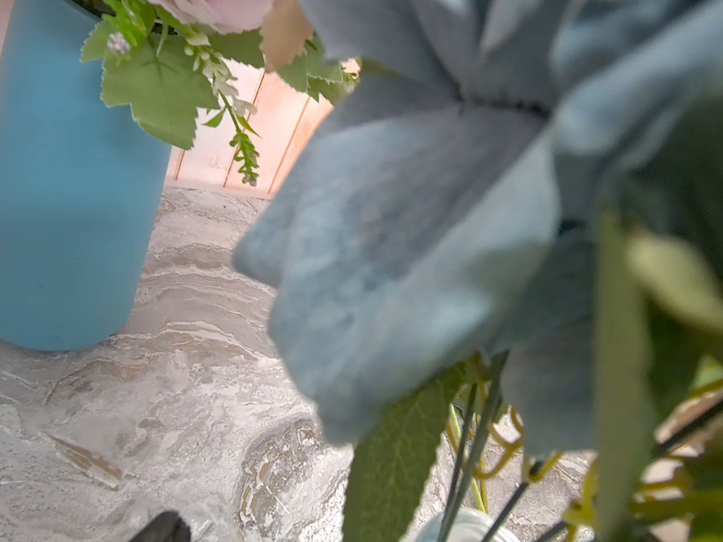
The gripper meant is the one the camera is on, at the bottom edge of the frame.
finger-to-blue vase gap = 0.236 m
